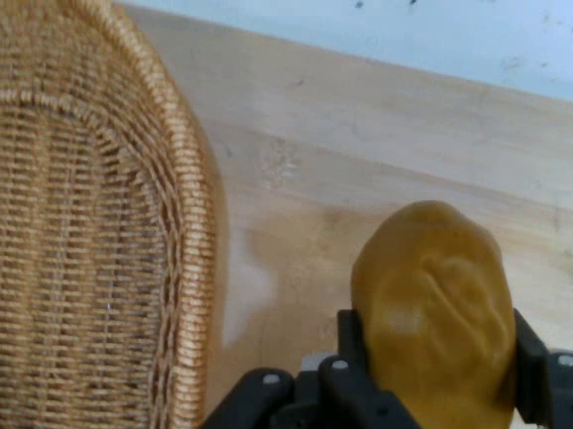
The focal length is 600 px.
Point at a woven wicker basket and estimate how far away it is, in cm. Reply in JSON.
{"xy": [110, 249], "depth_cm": 28.3}
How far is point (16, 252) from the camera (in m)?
0.29
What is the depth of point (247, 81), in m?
0.29
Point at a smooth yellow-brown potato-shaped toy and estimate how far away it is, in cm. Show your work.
Location: (435, 317)
Endpoints: (360, 318), (514, 318)
Size in the image = 514 - 360 = 154 px
Actual size ≈ 4.0 cm
Distance from the camera = focal length × actual size / size in the image = 600 × 4.0 / 154 = 15.6 cm
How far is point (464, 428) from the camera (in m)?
0.15
